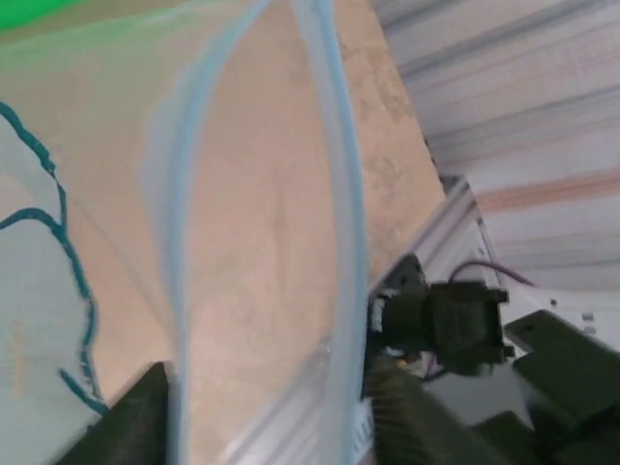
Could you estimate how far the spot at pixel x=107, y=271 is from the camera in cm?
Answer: 34.3 centimetres.
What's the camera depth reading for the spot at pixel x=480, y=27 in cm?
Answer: 68.3 centimetres.
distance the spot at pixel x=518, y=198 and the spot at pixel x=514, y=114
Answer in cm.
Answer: 12.7 centimetres.
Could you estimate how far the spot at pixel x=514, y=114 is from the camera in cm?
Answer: 71.6 centimetres.
